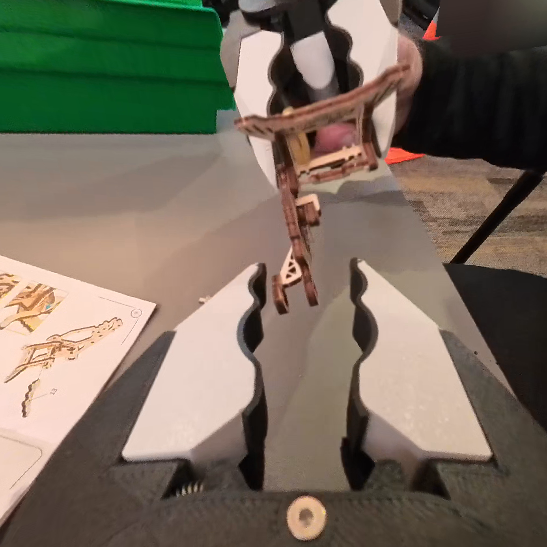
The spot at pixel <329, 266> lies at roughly 25.1 cm from the camera.
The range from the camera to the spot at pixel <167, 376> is 8.0 cm.
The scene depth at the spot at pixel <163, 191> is 28.3 cm.
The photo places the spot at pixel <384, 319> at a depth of 9.3 cm.
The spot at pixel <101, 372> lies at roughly 18.4 cm from the camera.
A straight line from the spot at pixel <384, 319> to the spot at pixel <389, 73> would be 7.8 cm long.
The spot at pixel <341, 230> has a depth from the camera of 27.8 cm.
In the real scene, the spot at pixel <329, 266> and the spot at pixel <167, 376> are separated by 18.7 cm, point to point.
